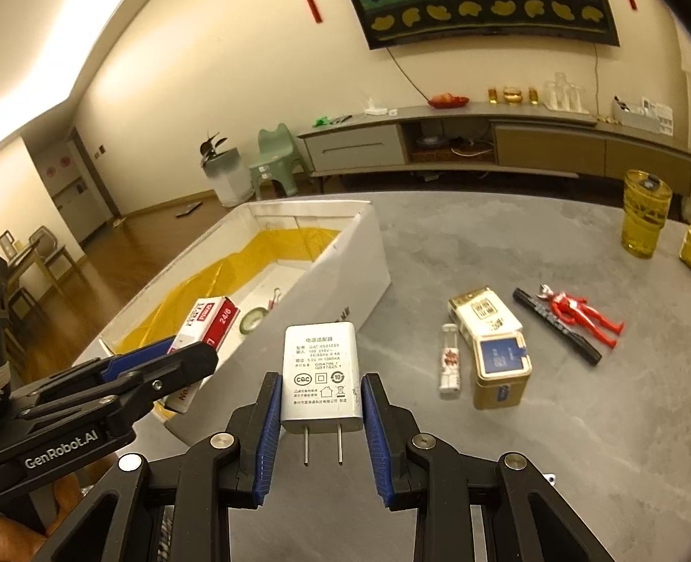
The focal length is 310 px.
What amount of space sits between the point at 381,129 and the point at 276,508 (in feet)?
5.430

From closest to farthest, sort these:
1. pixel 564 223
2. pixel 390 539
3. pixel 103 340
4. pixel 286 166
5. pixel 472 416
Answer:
1. pixel 390 539
2. pixel 472 416
3. pixel 103 340
4. pixel 564 223
5. pixel 286 166

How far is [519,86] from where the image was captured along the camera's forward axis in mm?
1258

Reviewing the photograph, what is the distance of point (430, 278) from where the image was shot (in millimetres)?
405

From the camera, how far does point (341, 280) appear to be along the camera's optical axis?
1.027ft

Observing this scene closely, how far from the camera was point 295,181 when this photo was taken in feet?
7.430

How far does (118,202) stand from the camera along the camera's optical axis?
4164 mm

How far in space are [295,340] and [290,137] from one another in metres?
2.216

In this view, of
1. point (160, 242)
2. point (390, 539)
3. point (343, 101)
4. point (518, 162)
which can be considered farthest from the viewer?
point (160, 242)

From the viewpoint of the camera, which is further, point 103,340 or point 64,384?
point 103,340

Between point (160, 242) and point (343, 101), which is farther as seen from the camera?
point (160, 242)

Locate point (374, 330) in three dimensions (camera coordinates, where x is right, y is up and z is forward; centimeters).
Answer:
(3.5, -5.8, 36.1)

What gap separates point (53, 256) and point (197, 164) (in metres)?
2.398

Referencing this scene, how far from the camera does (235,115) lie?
86.15 inches

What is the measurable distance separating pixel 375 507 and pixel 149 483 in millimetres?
211

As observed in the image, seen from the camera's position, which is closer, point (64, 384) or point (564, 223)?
point (64, 384)

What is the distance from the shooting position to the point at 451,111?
135.8 cm

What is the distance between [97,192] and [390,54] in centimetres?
538.4

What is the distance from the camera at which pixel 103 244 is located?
350.7cm

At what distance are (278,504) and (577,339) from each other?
1.084ft

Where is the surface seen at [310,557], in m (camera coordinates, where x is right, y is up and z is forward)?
(-0.023, -0.221, 0.174)

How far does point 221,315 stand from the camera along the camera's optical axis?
0.531 ft

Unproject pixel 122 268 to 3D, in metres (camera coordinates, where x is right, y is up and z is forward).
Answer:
(-2.045, 0.153, 2.327)
